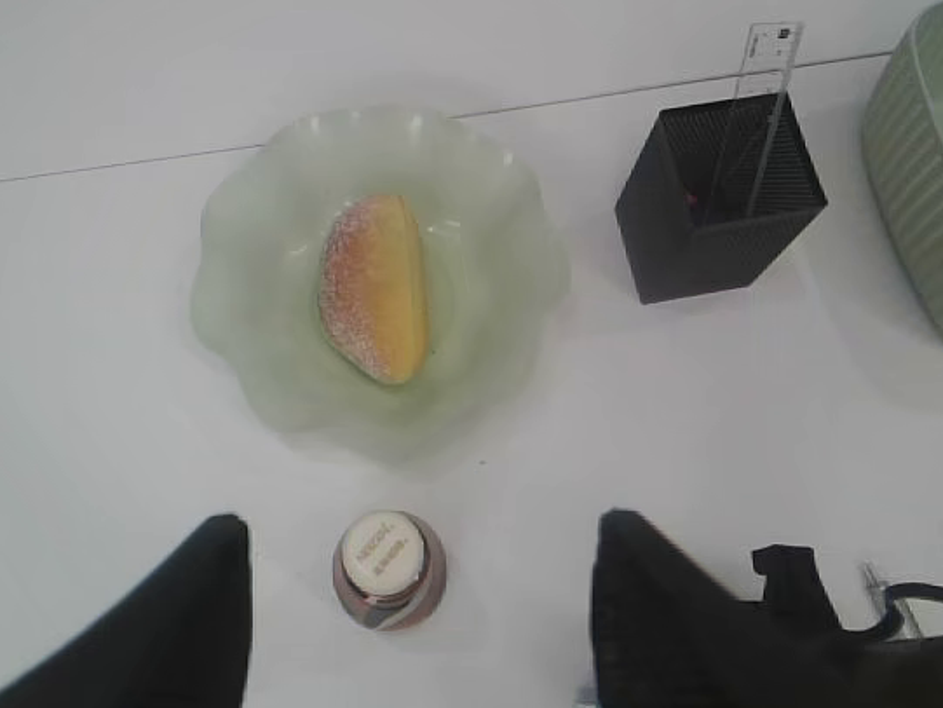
For the wavy green plate, the width is 213 mm.
The bread has a width of 62 mm.
The real-world length of the bread comes to approximately 110 mm.
The estimated depth of the bread from the camera is 485 mm.
